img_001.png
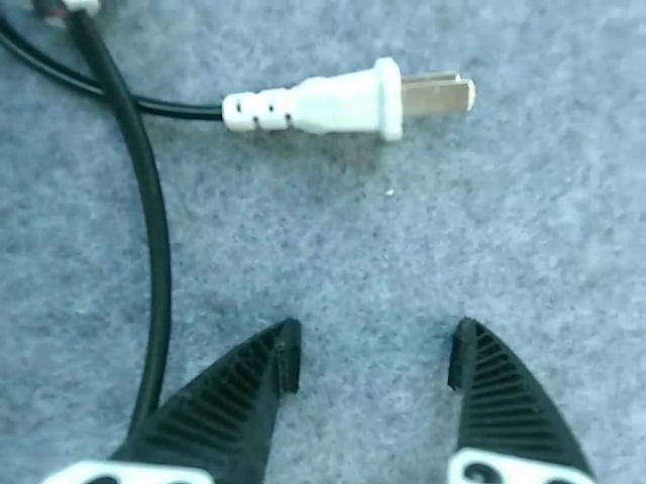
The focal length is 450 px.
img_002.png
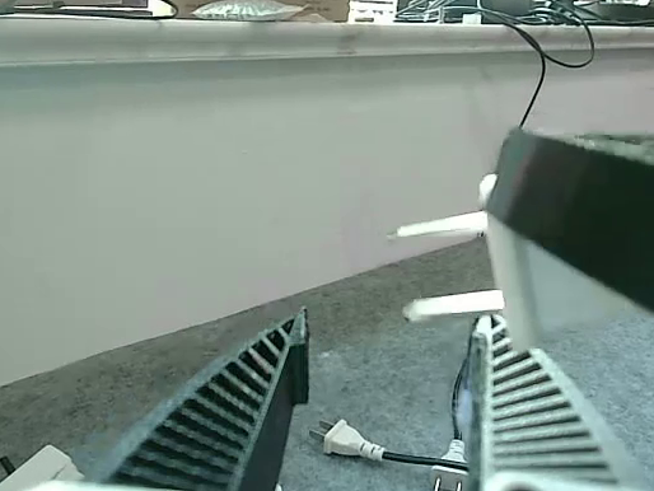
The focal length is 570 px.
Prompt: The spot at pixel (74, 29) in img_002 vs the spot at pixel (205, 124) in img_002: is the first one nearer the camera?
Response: Yep

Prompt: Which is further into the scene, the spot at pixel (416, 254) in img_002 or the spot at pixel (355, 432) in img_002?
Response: The more distant is the spot at pixel (416, 254) in img_002.

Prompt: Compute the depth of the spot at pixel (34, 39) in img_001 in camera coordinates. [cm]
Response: It's roughly 12.0 cm from the lens.

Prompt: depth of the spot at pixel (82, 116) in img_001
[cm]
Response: Roughly 12.1 cm.

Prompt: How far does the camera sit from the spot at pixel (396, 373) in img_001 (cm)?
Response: About 13.5 cm.

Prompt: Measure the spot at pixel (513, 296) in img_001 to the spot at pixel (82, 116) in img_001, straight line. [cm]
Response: Somewhere around 13.0 cm.

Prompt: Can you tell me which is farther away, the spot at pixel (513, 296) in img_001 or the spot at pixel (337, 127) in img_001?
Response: The spot at pixel (513, 296) in img_001 is farther.

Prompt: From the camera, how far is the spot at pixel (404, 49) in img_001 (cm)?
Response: Estimated at 12.4 cm.

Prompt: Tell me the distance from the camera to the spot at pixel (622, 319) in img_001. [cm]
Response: 13.7 cm, roughly.

